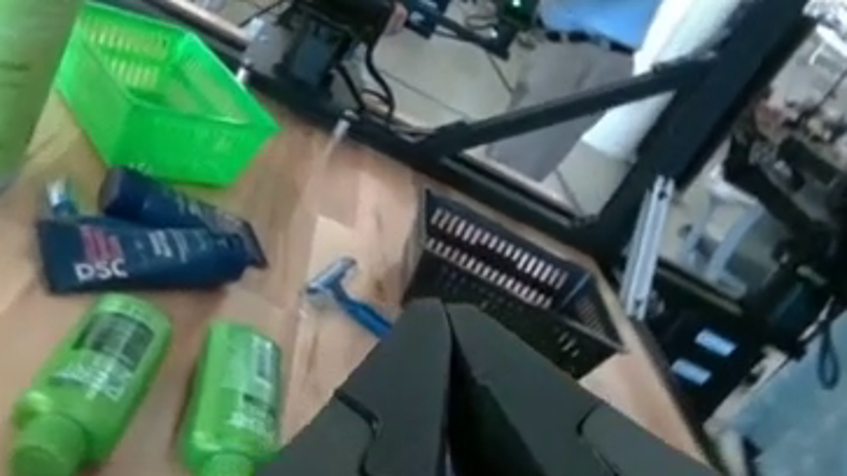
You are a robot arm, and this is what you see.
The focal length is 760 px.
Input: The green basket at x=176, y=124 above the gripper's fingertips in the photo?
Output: Yes.
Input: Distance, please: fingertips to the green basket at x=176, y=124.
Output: The fingertips are 39.4 cm from the green basket at x=176, y=124.
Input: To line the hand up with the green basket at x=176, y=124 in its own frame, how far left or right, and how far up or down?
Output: In the tool frame, pointing the fingers straight at the green basket at x=176, y=124 calls for a shift of 13.3 cm to the left and 5.1 cm down.
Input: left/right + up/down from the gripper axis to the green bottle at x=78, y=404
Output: Aligning the claw with the green bottle at x=78, y=404 in the gripper's frame takes 11.7 cm to the left and 10.3 cm down.
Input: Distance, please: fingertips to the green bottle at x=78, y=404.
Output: The fingertips are 20.8 cm from the green bottle at x=78, y=404.
